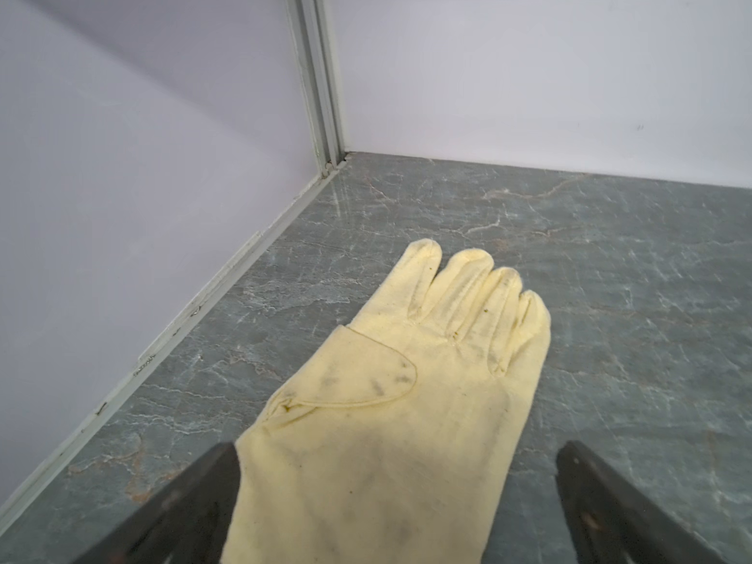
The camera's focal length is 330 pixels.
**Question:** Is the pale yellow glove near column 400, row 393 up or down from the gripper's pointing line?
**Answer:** down

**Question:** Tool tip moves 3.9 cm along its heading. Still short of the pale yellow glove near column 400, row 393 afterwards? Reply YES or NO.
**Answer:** YES

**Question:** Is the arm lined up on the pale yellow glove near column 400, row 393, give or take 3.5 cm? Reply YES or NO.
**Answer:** NO

